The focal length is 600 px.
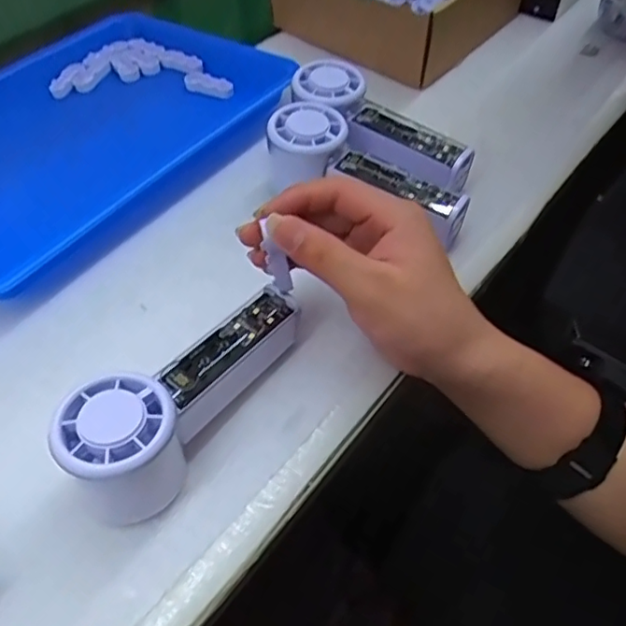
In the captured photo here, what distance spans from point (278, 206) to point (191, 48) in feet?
1.16

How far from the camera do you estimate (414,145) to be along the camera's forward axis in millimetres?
452

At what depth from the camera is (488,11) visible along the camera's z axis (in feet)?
2.46

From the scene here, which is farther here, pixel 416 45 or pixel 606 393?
pixel 416 45

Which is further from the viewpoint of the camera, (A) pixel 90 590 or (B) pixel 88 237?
(B) pixel 88 237

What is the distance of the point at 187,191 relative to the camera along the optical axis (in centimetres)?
44.1

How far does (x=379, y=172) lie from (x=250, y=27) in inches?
33.61

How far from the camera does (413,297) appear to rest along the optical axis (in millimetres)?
318

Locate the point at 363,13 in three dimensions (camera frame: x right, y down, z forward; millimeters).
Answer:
(48, -280, 557)

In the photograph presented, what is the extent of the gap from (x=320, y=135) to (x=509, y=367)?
0.21 meters

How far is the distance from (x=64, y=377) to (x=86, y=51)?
0.39m

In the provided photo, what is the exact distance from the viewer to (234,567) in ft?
0.99

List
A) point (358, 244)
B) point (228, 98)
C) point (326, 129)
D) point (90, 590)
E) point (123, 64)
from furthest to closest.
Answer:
point (123, 64) → point (228, 98) → point (326, 129) → point (358, 244) → point (90, 590)

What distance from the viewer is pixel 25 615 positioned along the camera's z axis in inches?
11.20

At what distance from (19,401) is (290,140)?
248mm

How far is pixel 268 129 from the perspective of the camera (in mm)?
435

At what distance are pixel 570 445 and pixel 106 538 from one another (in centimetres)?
26.1

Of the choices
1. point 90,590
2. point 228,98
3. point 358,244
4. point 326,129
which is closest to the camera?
point 90,590

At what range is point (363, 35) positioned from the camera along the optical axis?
1.903ft

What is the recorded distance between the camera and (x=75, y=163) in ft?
1.86

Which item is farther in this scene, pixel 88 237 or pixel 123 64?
pixel 123 64

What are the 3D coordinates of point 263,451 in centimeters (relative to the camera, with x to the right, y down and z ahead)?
(-2.8, 7.9, 33.8)

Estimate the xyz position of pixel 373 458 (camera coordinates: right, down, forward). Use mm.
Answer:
(67, 162, 662)
